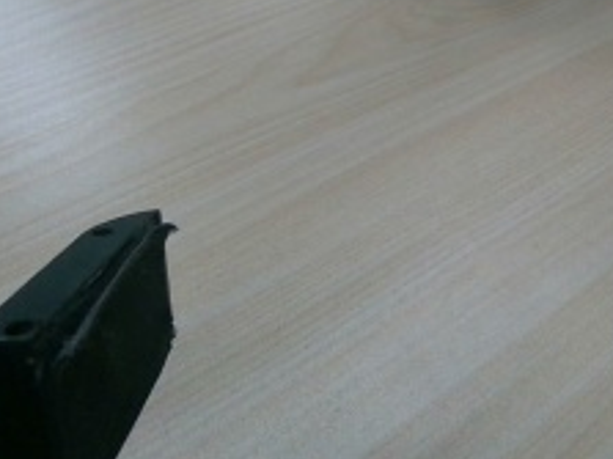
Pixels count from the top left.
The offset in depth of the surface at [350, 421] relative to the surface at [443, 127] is -0.070 metres.
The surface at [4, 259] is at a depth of 0.180 metres.
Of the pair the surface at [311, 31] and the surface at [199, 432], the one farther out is the surface at [311, 31].
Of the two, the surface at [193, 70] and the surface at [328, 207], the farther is the surface at [193, 70].
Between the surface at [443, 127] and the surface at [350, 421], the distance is 0.115 metres.
